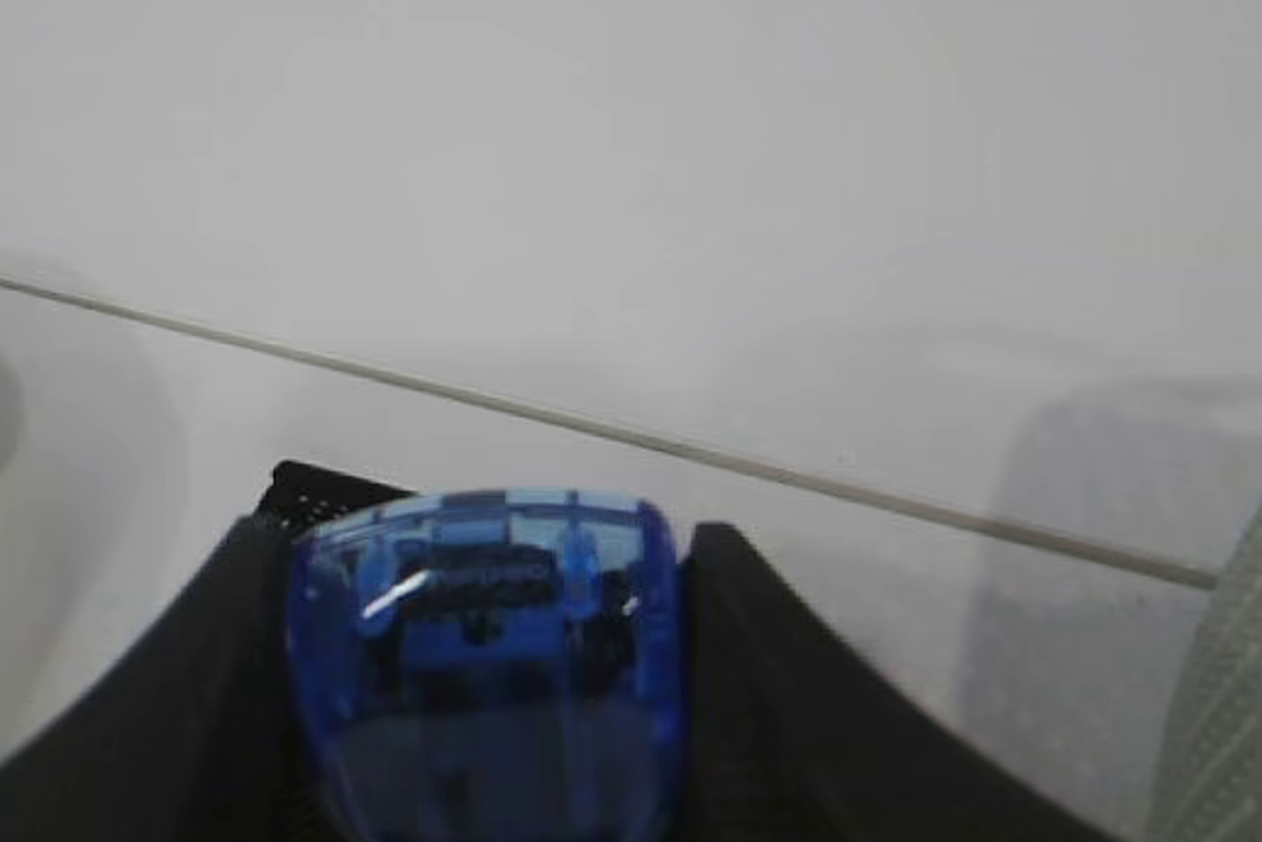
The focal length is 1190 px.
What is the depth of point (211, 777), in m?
0.081
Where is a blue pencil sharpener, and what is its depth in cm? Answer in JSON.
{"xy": [482, 640], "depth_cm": 10.6}
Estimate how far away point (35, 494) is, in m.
0.300
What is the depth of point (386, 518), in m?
0.113
